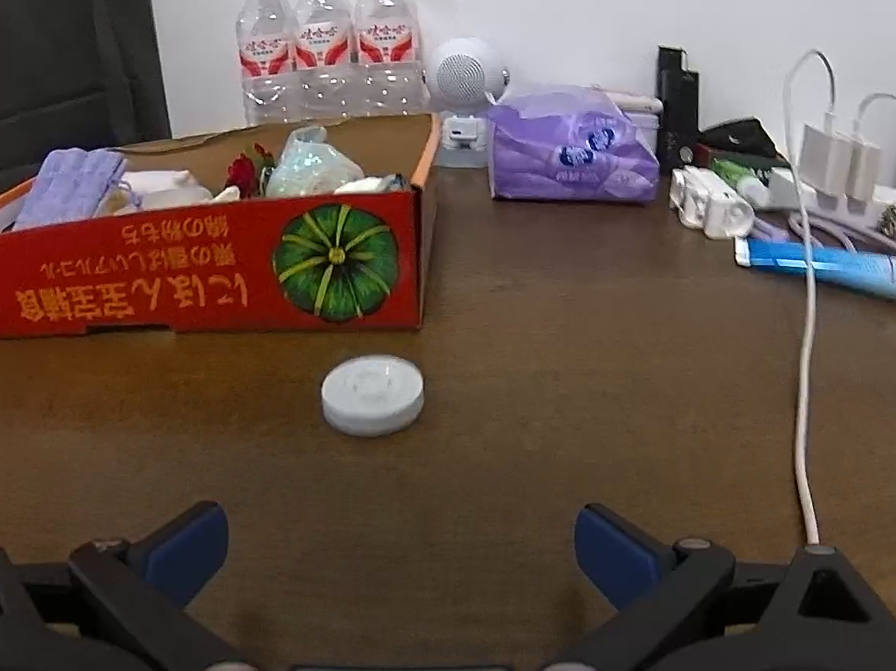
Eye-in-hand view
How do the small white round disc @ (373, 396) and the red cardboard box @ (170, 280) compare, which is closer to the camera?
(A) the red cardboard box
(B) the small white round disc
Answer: B
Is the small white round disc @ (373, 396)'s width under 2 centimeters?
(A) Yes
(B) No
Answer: B
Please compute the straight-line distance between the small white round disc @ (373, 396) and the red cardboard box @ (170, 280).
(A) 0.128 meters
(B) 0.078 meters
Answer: A
